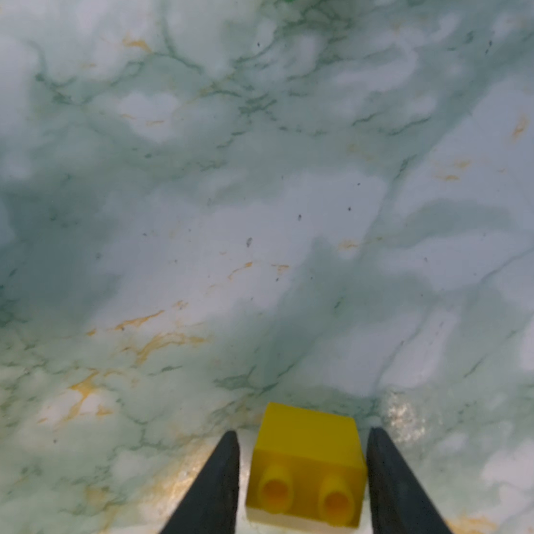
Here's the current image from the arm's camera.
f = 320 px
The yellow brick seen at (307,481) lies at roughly 3 inches from the camera.
